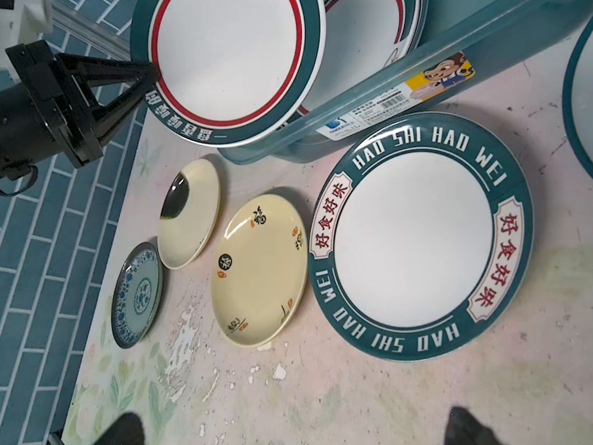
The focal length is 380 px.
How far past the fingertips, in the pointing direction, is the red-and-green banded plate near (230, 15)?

31.9 centimeters

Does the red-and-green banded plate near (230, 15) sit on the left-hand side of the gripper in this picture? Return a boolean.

true

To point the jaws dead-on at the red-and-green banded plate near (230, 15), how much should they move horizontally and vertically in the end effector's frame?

left by 5.0 centimeters and up by 8.0 centimeters

